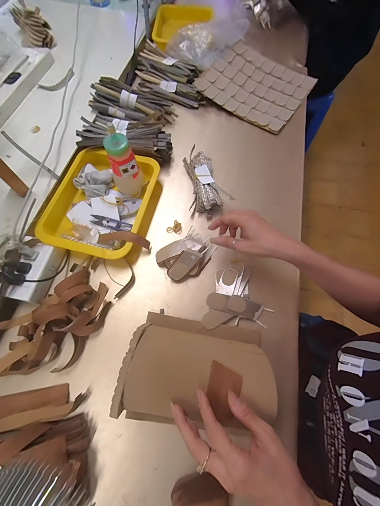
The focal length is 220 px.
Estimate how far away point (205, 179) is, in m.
0.484
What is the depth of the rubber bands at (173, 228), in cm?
47.9
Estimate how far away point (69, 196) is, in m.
0.453
